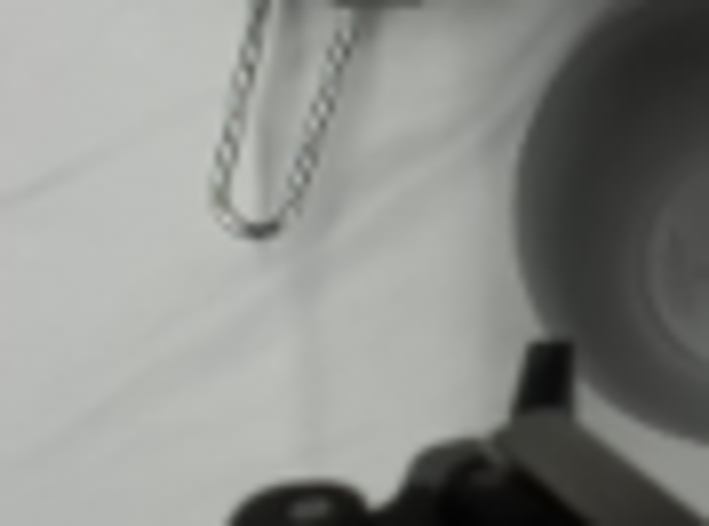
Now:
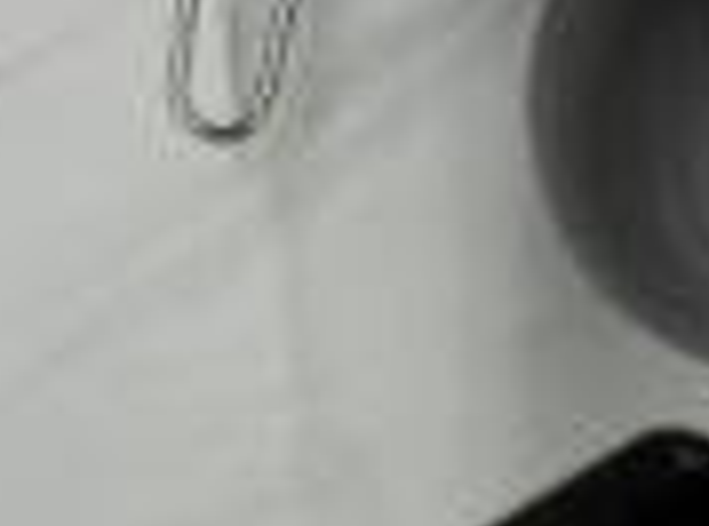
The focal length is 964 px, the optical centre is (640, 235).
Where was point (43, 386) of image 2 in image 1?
[79, 445]
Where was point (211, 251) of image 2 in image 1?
[235, 328]
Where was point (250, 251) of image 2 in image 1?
[270, 328]
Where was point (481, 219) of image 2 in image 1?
[471, 304]
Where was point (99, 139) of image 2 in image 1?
[145, 230]
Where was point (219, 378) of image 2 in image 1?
[235, 440]
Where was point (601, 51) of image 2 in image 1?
[575, 169]
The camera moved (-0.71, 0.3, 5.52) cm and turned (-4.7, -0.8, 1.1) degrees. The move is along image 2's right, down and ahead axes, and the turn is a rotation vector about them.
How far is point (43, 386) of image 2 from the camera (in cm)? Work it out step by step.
Same point in image 1: (79, 445)
Lens distortion: small
Corrected for the turn = (79, 445) rotated by (4.7, 0.8, -1.1) degrees = (108, 372)
Disparity in x = 108 - 43 = 65 px
Pixels from centre = 108 - 640 = -532 px
Depth = (focal length · move right - pixels from centre · move ahead) / disparity = (964 · (-0.71) - (-532) · 5.52) / 65 = (-684.44 - (-2936.64)) / 65 = 2252.2 / 65 = 34.6 cm
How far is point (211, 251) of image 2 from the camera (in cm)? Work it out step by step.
Same point in image 1: (235, 328)
Lens distortion: small
Corrected for the turn = (235, 328) rotated by (4.7, 0.8, -1.1) degrees = (254, 256)
Disparity in x = 254 - 211 = 43 px
Pixels from centre = 254 - 640 = -386 px
Depth = (focal length · move right - pixels from centre · move ahead) / disparity = (964 · (-0.71) - (-386) · 5.52) / 43 = (-684.44 - (-2130.72)) / 43 = 1446.28 / 43 = 33.6 cm
